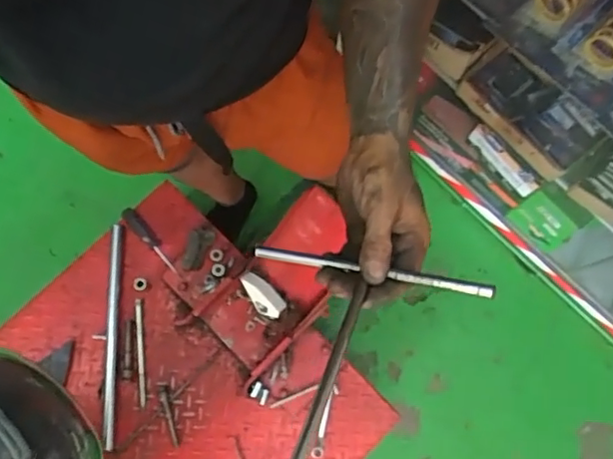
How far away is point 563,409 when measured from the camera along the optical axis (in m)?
1.333

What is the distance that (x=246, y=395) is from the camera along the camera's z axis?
45.49 inches

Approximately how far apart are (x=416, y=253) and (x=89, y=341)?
90.1 centimetres

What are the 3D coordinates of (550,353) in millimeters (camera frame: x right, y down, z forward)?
(561, 286, 1343)

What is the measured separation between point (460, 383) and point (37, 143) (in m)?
1.163

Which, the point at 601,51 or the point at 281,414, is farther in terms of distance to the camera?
the point at 281,414

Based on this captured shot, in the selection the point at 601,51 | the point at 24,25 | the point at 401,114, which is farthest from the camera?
the point at 601,51

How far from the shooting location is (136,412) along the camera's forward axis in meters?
1.144

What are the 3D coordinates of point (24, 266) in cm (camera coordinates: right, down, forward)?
(-65.9, 8.7, 136.4)

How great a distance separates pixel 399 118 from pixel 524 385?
1.050 meters

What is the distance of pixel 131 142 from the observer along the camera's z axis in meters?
0.685

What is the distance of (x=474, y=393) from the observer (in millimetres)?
1330

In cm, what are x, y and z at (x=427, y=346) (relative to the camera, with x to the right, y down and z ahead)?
(28.0, 27.1, 134.8)

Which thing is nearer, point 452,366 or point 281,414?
point 281,414

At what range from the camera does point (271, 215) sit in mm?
1392

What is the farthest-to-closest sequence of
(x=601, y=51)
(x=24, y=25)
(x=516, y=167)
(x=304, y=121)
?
(x=516, y=167), (x=601, y=51), (x=304, y=121), (x=24, y=25)

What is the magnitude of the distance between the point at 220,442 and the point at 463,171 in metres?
0.780

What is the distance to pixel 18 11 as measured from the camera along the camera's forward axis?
32.1 centimetres

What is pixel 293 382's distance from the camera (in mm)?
1168

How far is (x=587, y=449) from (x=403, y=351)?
1.517 ft

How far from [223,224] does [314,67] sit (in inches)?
28.28

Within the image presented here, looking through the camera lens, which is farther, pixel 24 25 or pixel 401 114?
pixel 401 114

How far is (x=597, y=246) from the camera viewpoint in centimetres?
131.2
